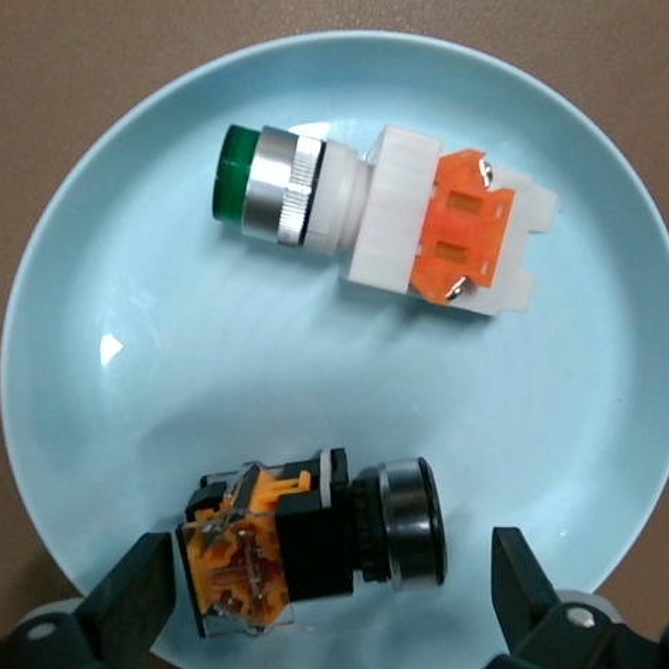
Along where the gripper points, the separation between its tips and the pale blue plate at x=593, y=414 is 1.1 cm.
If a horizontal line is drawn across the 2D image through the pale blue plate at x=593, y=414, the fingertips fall below it.
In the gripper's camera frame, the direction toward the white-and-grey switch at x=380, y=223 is up.
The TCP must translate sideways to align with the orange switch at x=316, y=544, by 0.3 cm to the left.
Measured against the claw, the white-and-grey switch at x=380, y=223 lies right.
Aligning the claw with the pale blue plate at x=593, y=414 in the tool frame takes 8.0 cm to the right and 3.6 cm up.
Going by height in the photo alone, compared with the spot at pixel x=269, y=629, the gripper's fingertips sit higher.
